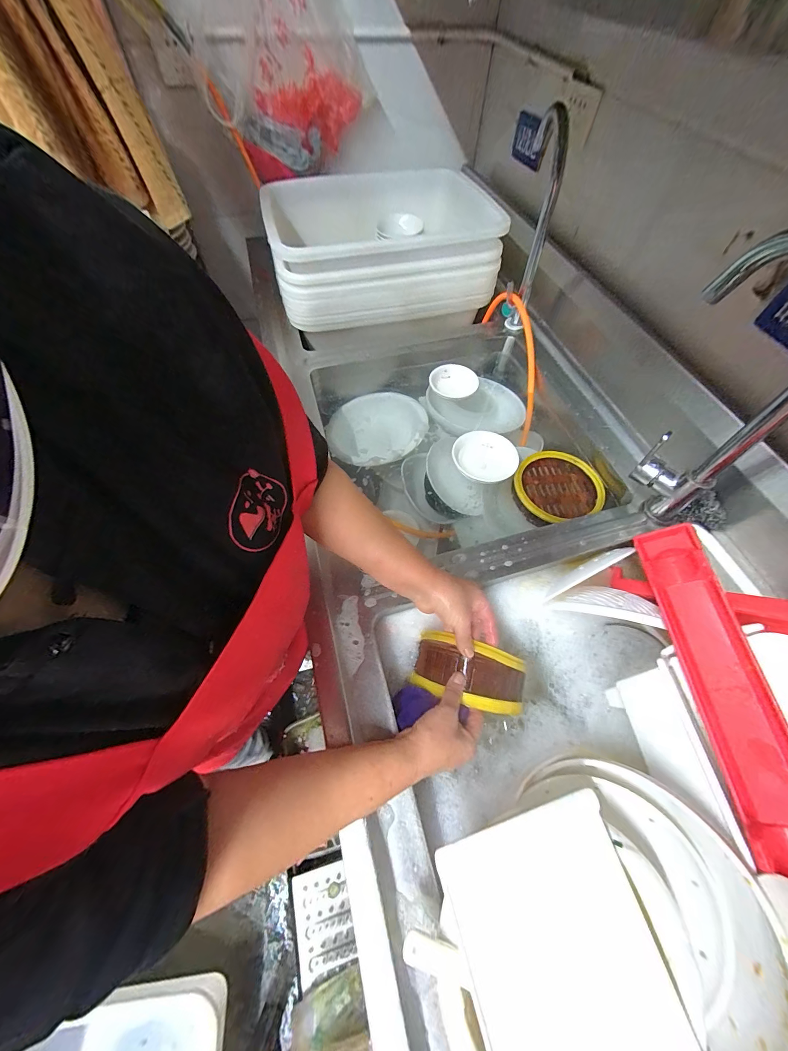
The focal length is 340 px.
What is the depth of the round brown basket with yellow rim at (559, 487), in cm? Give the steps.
Endpoints: (512, 487), (605, 487)
True size ≈ 18.0 cm
Size in pixels = 605 − 512 = 93 px
Depth = focal length × true size / size in pixels = 340 × 18.0 / 93 = 65.8 cm
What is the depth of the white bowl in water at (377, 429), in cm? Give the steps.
Endpoints: (325, 428), (429, 428)
True size ≈ 23.0 cm
Size in pixels = 429 − 325 = 104 px
Depth = focal length × true size / size in pixels = 340 × 23.0 / 104 = 75.2 cm
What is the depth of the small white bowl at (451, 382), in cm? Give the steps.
Endpoints: (428, 381), (479, 381)
True size ≈ 12.0 cm
Size in pixels = 479 − 428 = 51 px
Depth = focal length × true size / size in pixels = 340 × 12.0 / 51 = 80.0 cm
